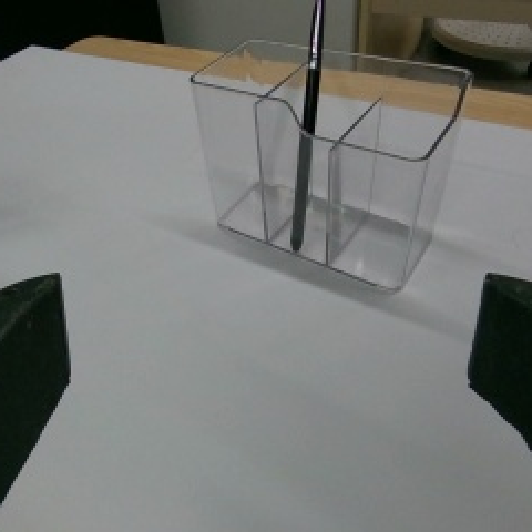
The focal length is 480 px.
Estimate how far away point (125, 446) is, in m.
0.219
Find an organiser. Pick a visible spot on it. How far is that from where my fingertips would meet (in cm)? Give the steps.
Where the fingertips would meet: pixel (262, 293), depth ≈ 11.2 cm
Organiser: pixel (333, 167), depth ≈ 23.0 cm
Forward = object depth − fingertip depth = 23.0 − 11.2 = 11.8 cm
Right of the fingertips ≈ 4.3 cm
Down from the fingertips ≈ -5.4 cm
Total distance = √(forward² + right² + down²) = √(11.8² + 4.3² + (-5.4)²) = 13.7 cm
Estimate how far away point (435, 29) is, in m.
1.737
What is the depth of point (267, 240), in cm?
29.9
